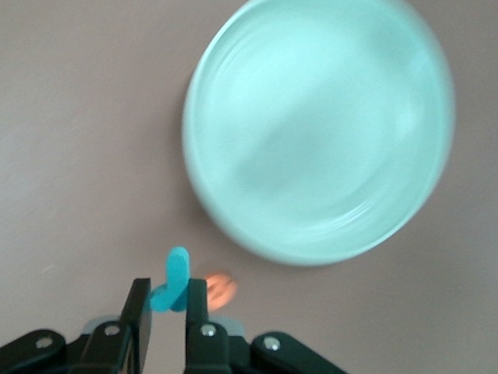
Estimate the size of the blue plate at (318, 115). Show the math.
Real size ≈ 19.7 cm
Edge pixels: (224, 26), (413, 215)
Size in pixels = √((413 - 224)² + (215 - 26)²) = 267 px
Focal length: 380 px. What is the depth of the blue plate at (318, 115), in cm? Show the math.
Depth = focal length × real size / size in pixels = 380 × 19.7 / 267 = 28.0 cm
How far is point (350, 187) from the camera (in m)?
0.297
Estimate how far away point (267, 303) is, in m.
0.302
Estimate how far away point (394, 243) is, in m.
0.313
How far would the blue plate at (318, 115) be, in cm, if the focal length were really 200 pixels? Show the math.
Depth = focal length × real size / size in pixels = 200 × 19.7 / 267 = 14.8 cm
